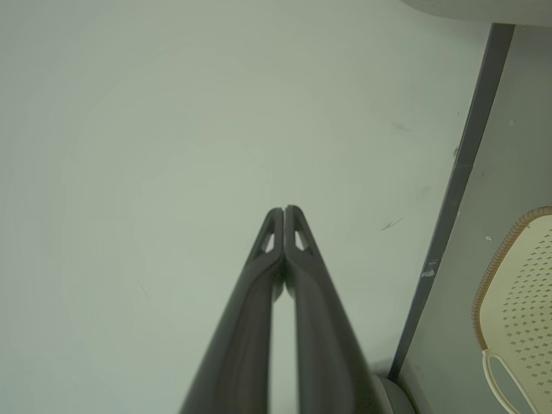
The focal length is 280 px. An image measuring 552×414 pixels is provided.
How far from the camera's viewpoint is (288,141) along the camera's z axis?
1.146ft

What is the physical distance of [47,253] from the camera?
0.374 m

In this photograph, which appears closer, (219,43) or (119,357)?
(219,43)

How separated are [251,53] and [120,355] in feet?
1.557

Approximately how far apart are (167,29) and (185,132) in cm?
11.1

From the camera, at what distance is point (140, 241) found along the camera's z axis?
364mm

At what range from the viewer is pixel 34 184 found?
13.63 inches

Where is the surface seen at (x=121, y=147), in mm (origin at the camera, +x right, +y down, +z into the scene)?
(-184, -71, 334)

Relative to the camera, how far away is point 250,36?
12.52 inches

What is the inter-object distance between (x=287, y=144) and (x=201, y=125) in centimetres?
10.5

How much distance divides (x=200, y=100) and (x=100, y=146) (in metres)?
0.137

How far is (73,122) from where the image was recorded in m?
0.324

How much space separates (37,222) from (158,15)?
0.302 meters

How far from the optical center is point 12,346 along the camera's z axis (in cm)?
43.8

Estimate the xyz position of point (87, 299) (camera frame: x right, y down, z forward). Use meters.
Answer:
(-0.261, 0.129, 0.385)

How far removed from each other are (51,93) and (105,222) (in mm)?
162

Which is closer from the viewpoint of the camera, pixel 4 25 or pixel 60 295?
pixel 4 25

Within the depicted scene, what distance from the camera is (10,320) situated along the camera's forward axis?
418mm

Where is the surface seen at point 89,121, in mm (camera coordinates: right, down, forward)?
(-220, -101, 326)

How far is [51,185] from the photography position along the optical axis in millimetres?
346
